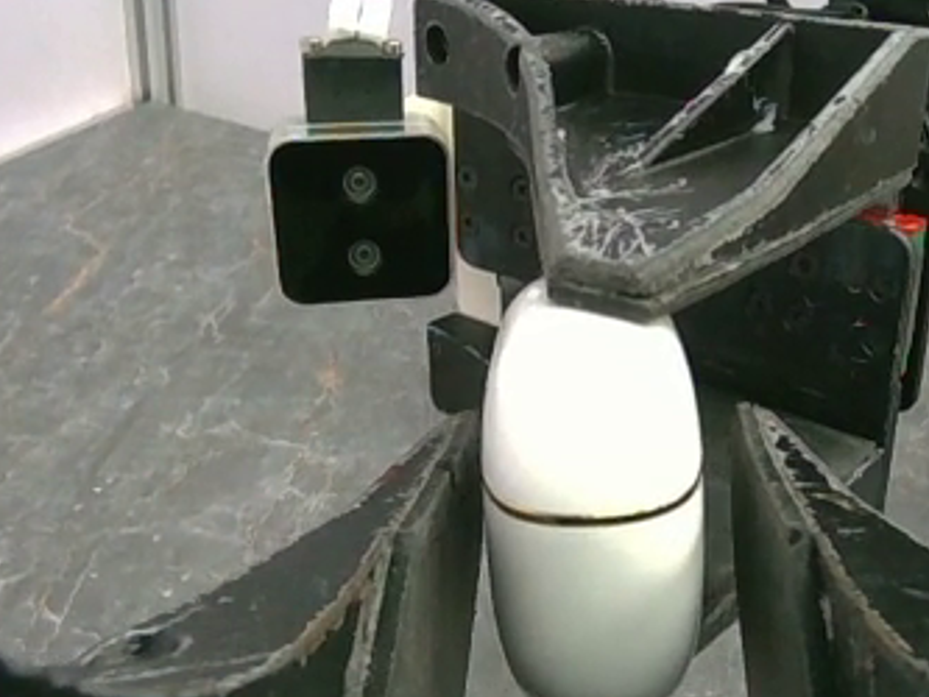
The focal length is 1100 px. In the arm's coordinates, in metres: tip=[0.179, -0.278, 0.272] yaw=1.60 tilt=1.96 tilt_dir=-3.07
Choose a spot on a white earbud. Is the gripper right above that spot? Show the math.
White earbud: at (590, 411)
Spot straight below the gripper: (609, 439)
Error right in the image ≈ -0.004 m
Error up in the image ≈ -0.032 m (measured parallel to the ground, though from here the point appears above the landing spot)
Image right, in the arm's axes = (cos(yaw), sin(yaw)) = (cos(1.60), sin(1.60)) = (-0.029, 1.000)
Image up, in the arm's axes = (-sin(yaw), cos(yaw)) = (-1.000, -0.029)
Move = error right * image right + error up * image up = -0.004 * (-0.029, 1.000) + (-0.032) * (-1.000, -0.029) = (0.032, -0.003) m
New position = tip + move = (0.179, -0.278) + (0.032, -0.003) = (0.211, -0.281) m
Distance to move = sqrt(0.032^2 + (-0.003)^2) = 0.032 m
Lined up (within 0.02 m)? 0.032 >= 0.02, so no
